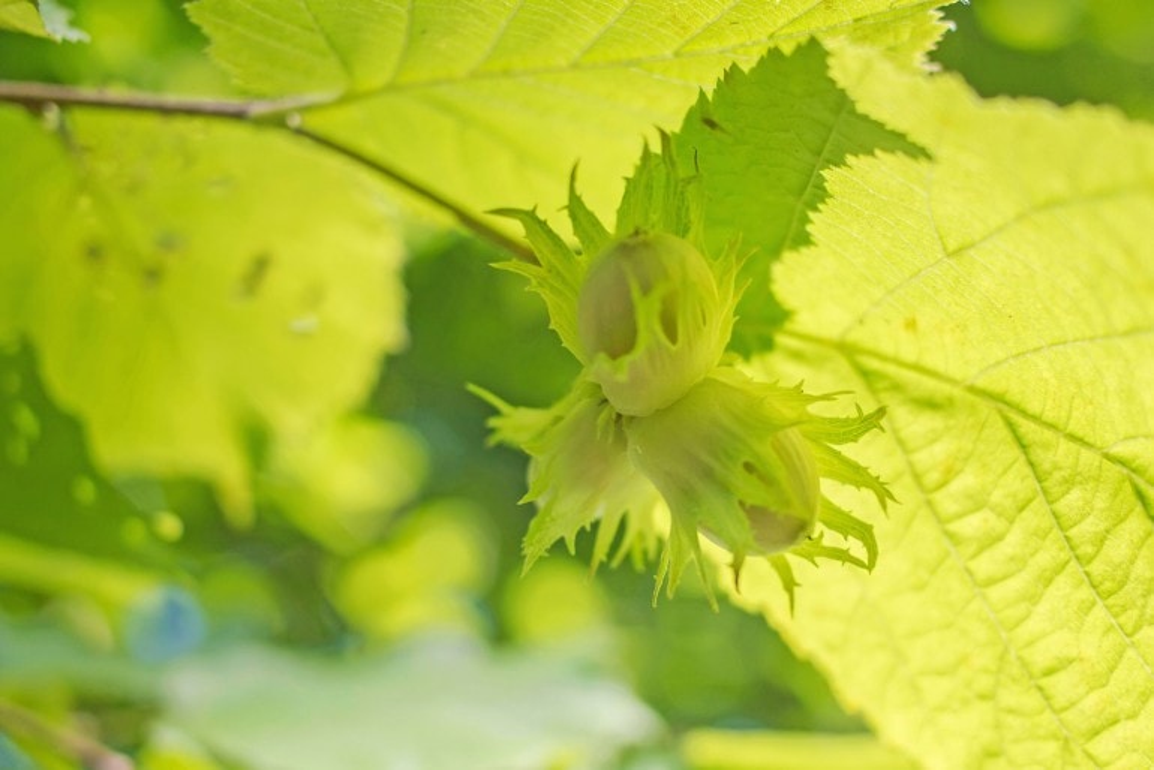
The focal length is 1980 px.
Q1. Is it the case that the branch located at [421, 192] is closer to the camera than the unripe nut located at [651, 321]?
A1. no

Q2. Work out which of point [15, 376] and the green leaf located at [771, 165] is closer to the camera.
A2. green leaf located at [771, 165]

Q3. From the camera, how far is point [1114, 573] in inches? Just the number.
A3. 7.8

Q4. how far the green leaf located at [771, 165] from the branch located at [421, 192]
I need it in inches. Just the number.
A4. 1.8

Q5. Would you say point [754, 189] sits under 20 in away from the camera?
A5. yes

Q6. If I'm looking through this camera, how far away is point [700, 59] in inches? Just the number.
A6. 8.2

